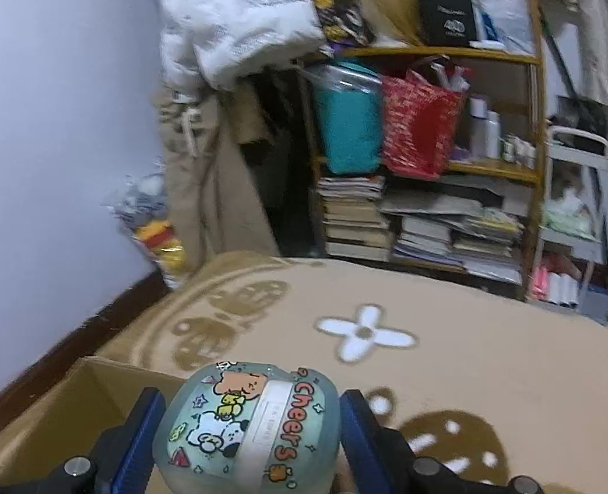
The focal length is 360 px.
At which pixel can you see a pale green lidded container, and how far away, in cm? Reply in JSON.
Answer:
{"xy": [250, 450], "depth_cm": 8.6}

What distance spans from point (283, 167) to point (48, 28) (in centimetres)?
95.1

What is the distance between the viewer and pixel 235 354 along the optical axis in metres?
0.373

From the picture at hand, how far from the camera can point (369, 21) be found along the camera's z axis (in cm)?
89.7

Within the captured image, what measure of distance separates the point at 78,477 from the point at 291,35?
0.780 metres

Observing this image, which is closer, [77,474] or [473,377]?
[77,474]

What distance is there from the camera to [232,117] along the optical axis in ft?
3.361

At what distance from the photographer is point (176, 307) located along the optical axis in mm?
499

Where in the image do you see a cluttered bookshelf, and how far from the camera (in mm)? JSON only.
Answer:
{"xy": [428, 160], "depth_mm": 869}

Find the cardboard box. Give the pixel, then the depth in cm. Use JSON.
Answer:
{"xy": [49, 435], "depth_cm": 17.7}

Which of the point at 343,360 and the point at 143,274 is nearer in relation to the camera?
the point at 343,360

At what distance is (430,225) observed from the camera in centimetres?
103.9

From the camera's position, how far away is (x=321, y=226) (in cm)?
116.7

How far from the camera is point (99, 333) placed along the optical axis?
42.63 inches

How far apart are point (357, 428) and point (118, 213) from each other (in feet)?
3.709

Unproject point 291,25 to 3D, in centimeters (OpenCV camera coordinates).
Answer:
(-0.8, -46.6, 65.4)

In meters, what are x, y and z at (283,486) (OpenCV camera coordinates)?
(-0.004, 0.064, 0.081)

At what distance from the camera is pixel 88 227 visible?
3.381 ft

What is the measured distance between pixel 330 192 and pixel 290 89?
377 millimetres

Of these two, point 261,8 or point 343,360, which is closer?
point 343,360
